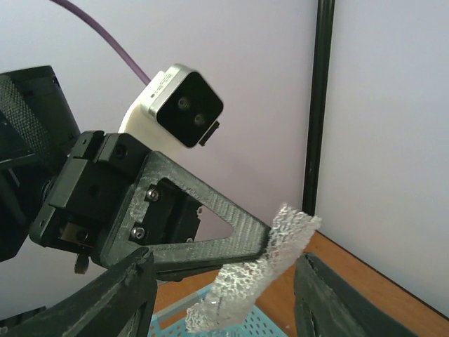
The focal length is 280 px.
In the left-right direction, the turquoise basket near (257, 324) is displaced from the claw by 2.1 in right.
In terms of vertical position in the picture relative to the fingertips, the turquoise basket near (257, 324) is further down.
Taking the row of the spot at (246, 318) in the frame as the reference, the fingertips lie above it.
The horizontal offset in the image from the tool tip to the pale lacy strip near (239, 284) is 0.2 in right.
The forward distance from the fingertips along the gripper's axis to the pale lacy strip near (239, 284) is 0.5 in.
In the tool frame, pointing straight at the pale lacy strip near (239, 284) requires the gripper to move down.
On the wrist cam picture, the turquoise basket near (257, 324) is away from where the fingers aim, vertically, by 15.2 in down.
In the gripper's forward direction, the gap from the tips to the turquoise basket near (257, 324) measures 8.7 in.
